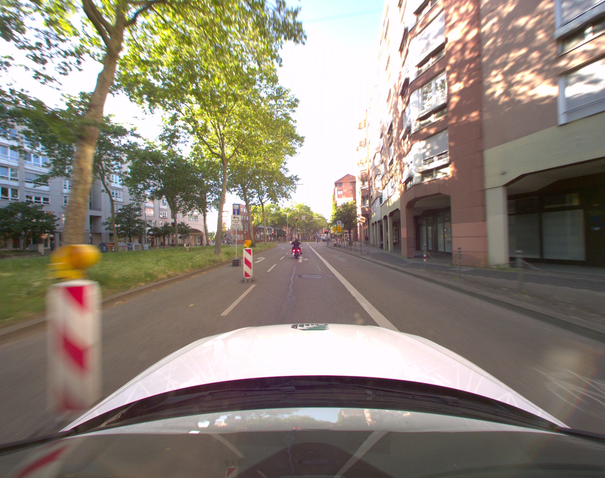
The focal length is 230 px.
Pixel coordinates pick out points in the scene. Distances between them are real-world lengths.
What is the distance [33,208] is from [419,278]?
49.6 m

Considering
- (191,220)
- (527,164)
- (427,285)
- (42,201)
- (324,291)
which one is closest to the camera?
(324,291)

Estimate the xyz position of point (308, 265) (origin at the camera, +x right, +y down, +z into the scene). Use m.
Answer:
(0.08, 1.59, 13.08)

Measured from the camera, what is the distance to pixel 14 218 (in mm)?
27837

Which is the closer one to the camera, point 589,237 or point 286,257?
point 589,237

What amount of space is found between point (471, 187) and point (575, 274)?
4.25 m

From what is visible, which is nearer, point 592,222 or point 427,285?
point 427,285

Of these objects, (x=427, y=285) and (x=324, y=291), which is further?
(x=427, y=285)

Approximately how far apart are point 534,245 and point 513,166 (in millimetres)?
4051

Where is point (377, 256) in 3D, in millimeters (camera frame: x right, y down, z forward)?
(5158, 1384, 16519)

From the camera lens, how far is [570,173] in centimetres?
795

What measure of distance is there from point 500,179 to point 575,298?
17.5 ft

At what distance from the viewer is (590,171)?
25.8ft

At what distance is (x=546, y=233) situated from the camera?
9462 millimetres

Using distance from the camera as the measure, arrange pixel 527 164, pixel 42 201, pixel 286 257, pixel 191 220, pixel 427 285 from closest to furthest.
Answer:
pixel 427 285, pixel 527 164, pixel 286 257, pixel 42 201, pixel 191 220

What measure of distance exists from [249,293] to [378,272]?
5.94 metres

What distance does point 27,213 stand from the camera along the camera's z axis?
27612mm

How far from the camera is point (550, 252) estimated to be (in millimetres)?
9374

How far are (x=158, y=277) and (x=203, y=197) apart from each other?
43.3 m

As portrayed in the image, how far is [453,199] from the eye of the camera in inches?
397

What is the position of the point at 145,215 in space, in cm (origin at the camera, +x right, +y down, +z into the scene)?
(-3586, -482, 5036)

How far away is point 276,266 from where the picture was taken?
42.4 ft

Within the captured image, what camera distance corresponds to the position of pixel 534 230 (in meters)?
9.79
